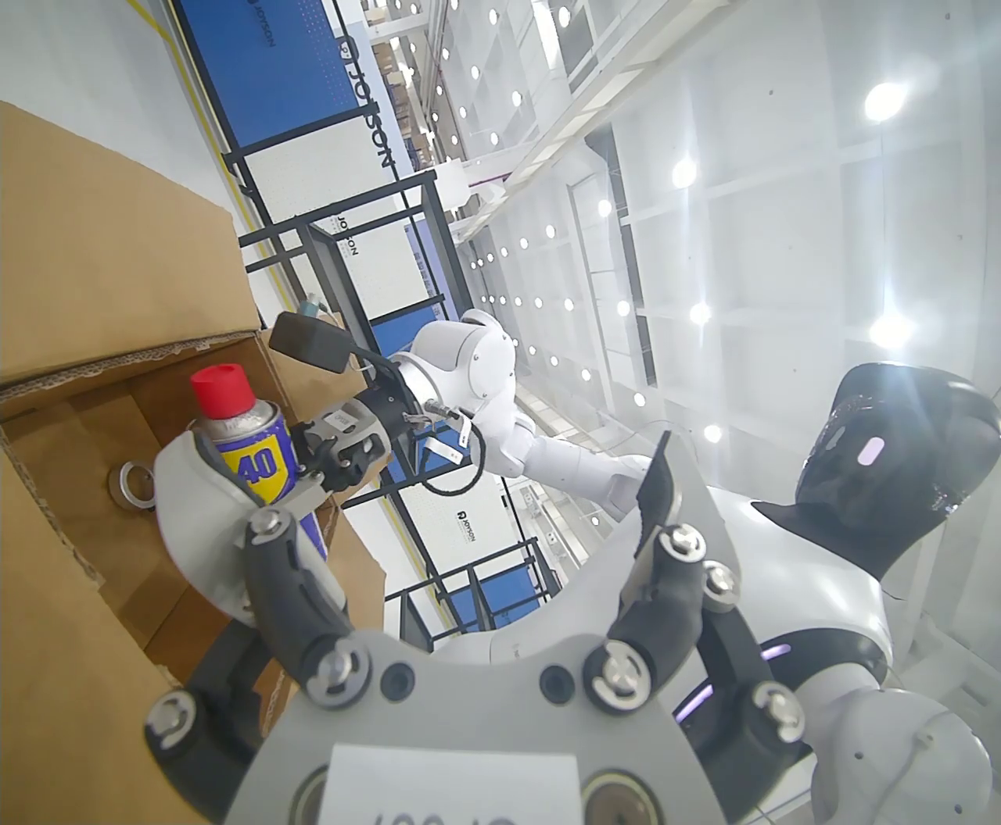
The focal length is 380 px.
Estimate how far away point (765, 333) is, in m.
4.307
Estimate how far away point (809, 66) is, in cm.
295.5
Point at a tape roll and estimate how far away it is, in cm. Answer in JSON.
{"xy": [120, 488], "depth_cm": 31.9}
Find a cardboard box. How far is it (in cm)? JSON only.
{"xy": [141, 296], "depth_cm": 21.6}
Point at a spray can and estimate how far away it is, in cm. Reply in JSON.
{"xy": [248, 430], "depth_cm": 25.6}
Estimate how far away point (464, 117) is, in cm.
656.5
